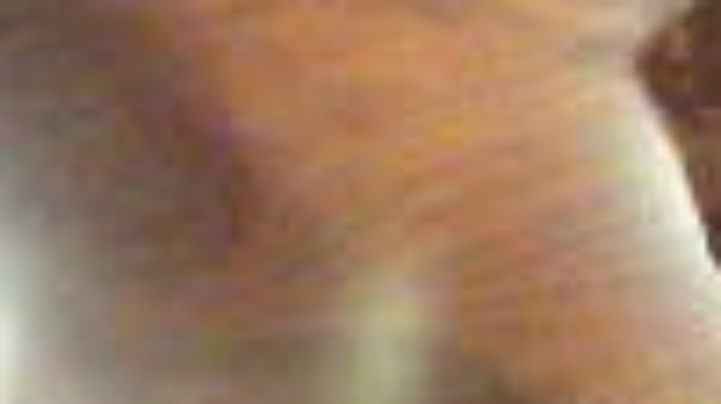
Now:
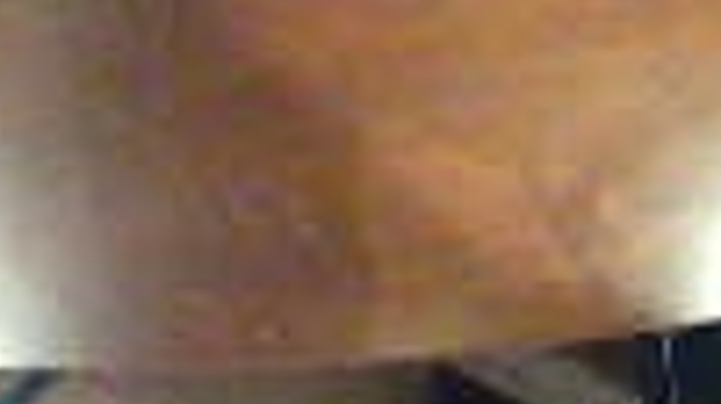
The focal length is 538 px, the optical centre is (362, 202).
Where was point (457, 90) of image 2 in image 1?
[443, 356]
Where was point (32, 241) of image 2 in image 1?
[95, 398]
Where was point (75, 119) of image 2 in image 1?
[123, 343]
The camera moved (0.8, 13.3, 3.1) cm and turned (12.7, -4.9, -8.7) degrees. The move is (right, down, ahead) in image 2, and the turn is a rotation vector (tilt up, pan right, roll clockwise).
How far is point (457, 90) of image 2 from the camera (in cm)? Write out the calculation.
Match in image 1: (443, 356)
Lens distortion: small
Without the rotation = (443, 356) rotated by (-12.7, 4.9, 8.7) degrees = (464, 516)
Shift in y = 516 - 90 = 426 px
Pixels from centre = 516 - 202 = 314 px
Depth = (focal length * move down - pixels from centre * move ahead) / shift = (538 * 13.3 - 314 * 3.1) / 426 = (7155.4 - 973.4) / 426 = 6182 / 426 = 14.5 cm
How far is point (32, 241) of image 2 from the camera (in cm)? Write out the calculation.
Match in image 1: (95, 398)
Lens distortion: too large to triangulate
Depth by eye ≈ 23.5 cm
